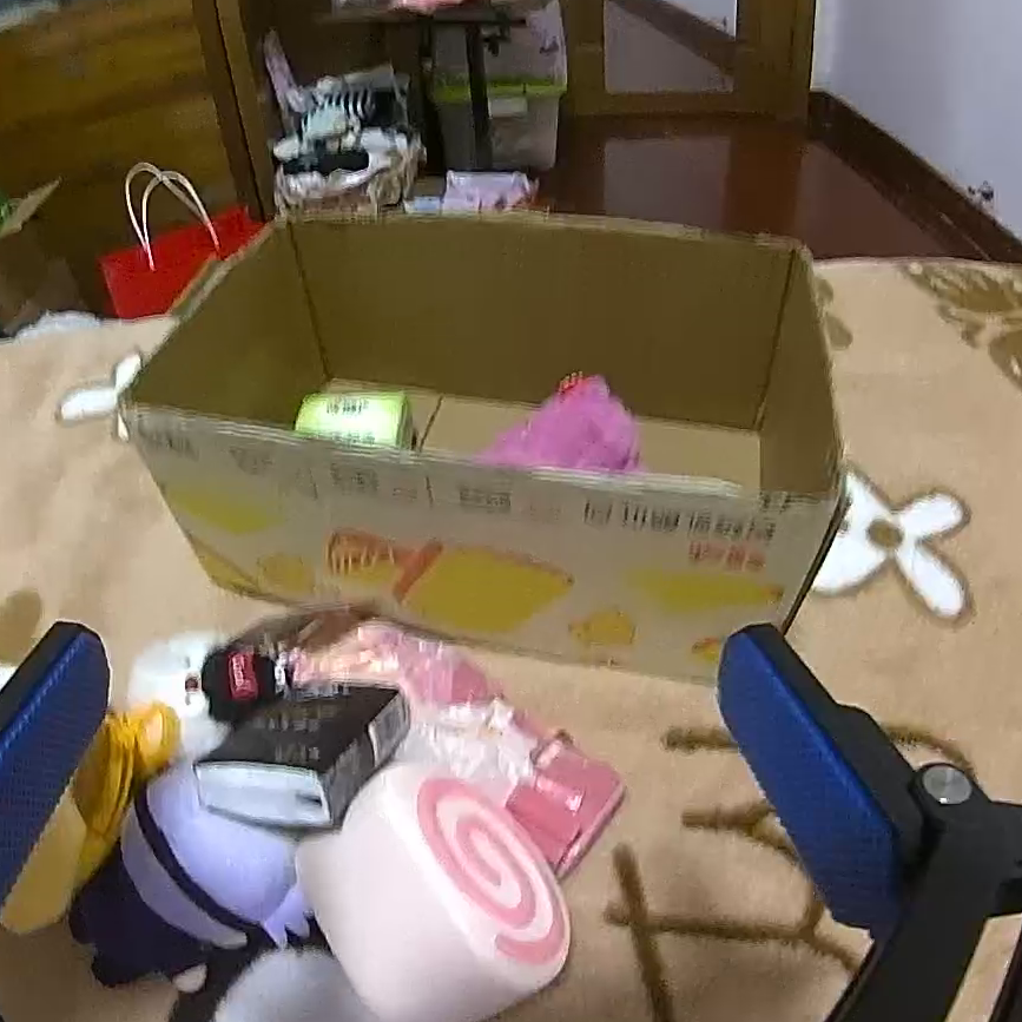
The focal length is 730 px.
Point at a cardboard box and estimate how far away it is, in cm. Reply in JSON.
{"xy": [473, 316], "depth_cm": 34.4}
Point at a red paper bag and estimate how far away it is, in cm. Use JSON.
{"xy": [145, 274], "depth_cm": 88.3}
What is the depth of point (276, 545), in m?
0.273
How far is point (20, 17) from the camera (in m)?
1.151
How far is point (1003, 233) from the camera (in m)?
1.143
